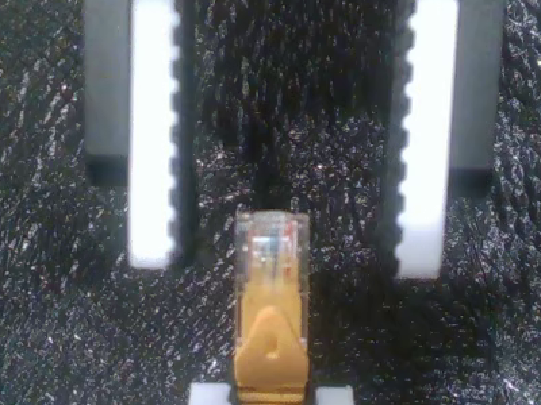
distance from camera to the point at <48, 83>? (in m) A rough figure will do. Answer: about 0.43 m
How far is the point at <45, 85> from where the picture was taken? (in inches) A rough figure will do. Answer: about 17 in
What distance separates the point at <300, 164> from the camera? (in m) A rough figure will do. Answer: about 0.39 m
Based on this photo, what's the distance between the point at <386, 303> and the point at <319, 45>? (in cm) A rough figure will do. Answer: about 13 cm
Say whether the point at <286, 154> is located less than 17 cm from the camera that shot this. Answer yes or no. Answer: no
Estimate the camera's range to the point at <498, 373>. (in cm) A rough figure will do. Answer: about 35 cm
